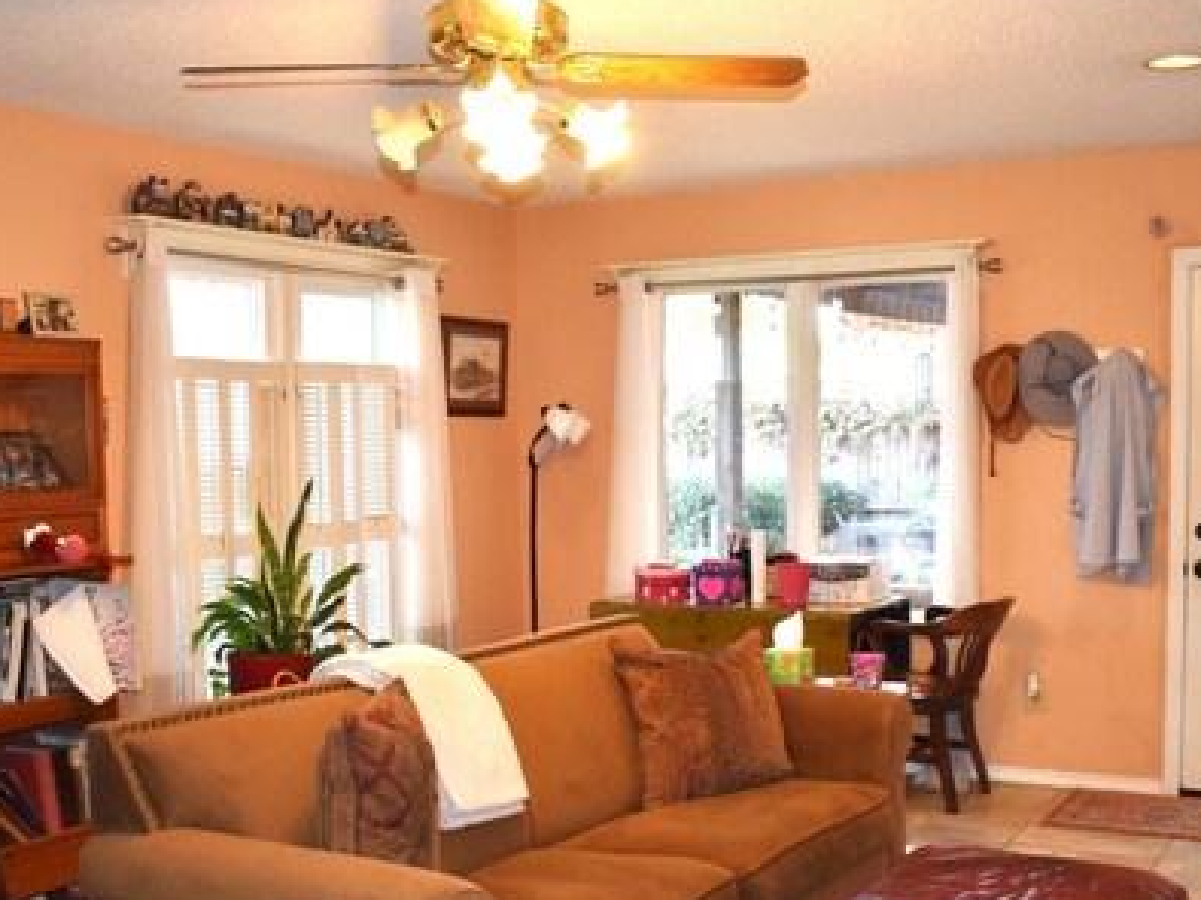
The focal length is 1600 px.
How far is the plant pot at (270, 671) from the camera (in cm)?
488.7
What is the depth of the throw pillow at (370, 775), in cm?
316.2
